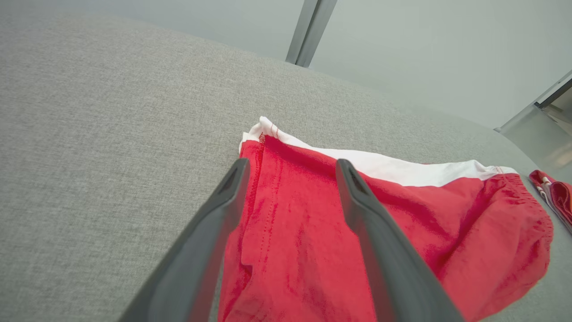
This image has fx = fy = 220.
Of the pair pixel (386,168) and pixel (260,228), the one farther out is pixel (386,168).
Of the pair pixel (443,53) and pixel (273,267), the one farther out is pixel (443,53).
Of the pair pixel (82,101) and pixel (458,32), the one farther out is pixel (458,32).
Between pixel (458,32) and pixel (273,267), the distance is 82.7cm.
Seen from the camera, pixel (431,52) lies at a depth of 66.3cm.
